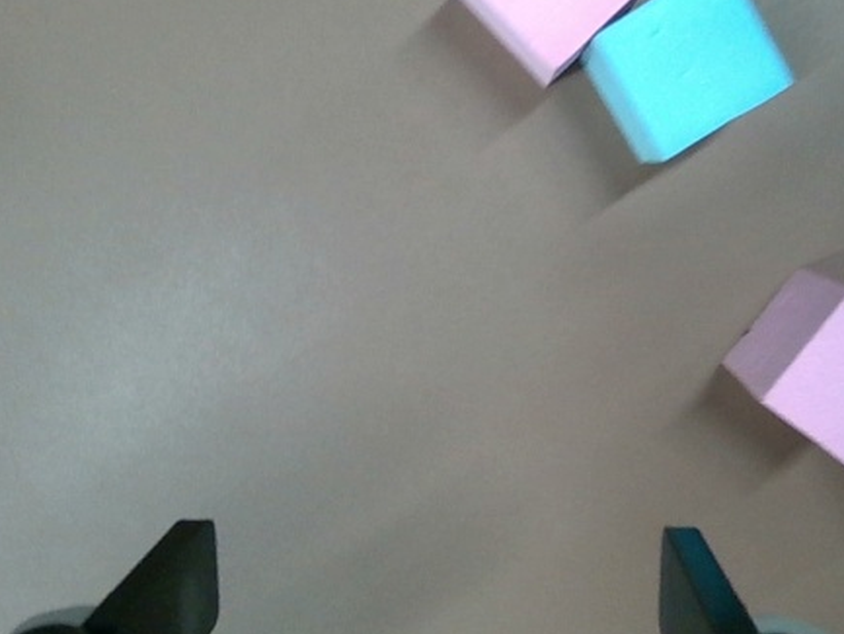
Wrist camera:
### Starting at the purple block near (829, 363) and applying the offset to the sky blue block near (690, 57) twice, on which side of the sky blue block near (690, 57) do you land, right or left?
left

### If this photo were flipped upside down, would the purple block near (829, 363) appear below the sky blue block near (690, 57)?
no

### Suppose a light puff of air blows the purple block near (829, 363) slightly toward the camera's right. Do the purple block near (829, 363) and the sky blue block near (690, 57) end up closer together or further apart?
further apart

